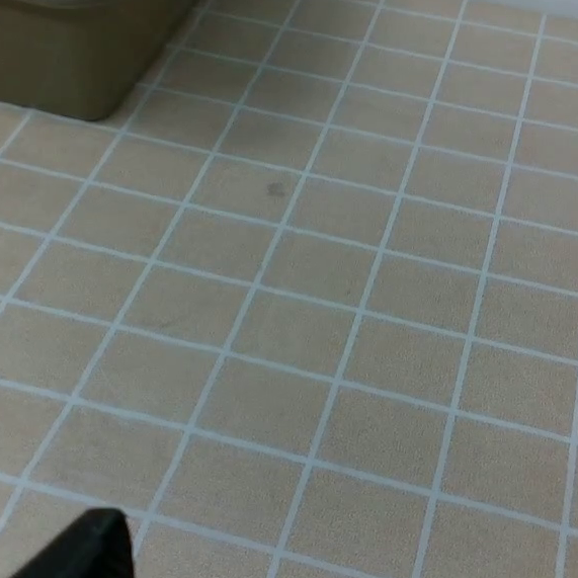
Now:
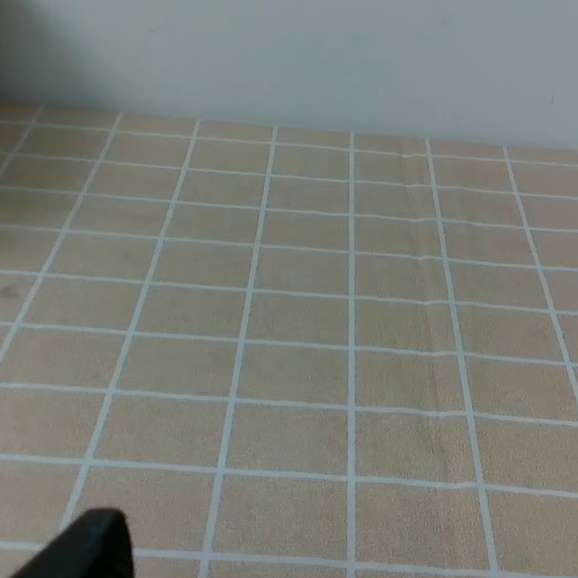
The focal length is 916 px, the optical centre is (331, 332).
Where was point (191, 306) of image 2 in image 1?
[441, 228]
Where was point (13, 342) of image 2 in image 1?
[278, 246]
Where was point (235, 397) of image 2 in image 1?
[473, 335]
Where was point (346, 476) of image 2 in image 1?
[569, 438]
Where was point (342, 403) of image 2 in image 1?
[575, 358]
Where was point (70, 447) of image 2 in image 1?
[323, 364]
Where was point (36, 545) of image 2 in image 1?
[292, 456]
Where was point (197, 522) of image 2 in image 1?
[429, 460]
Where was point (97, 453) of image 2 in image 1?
[346, 374]
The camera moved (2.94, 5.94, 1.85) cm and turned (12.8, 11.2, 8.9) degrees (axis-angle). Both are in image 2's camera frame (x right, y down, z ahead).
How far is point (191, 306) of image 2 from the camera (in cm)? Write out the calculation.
Same point in image 1: (441, 228)
Lens distortion: small
Corrected for the turn = (441, 228) rotated by (-12.8, -11.2, -8.9) degrees = (260, 432)
Disparity in y = 432 − 306 = 126 px
Pixels from centre = 432 − 332 = 100 px
Depth = (focal length × move down − pixels from centre × move ahead) ÷ disparity = (916 × 5.94 − 100 × 1.85) ÷ 126 = (5441.04 − 185) ÷ 126 = 5256.04 ÷ 126 = 41.7 cm
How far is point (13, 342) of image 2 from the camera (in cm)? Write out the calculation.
Same point in image 1: (278, 246)
Lens distortion: small
Corrected for the turn = (278, 246) rotated by (-12.8, -11.2, -8.9) degrees = (96, 476)
Disparity in y = 476 − 342 = 134 px
Pixels from centre = 476 − 332 = 144 px
Depth = (focal length × move down − pixels from centre × move ahead) ÷ disparity = (916 × 5.94 − 144 × 1.85) ÷ 134 = (5441.04 − 266.4) ÷ 134 = 5174.64 ÷ 134 = 38.6 cm
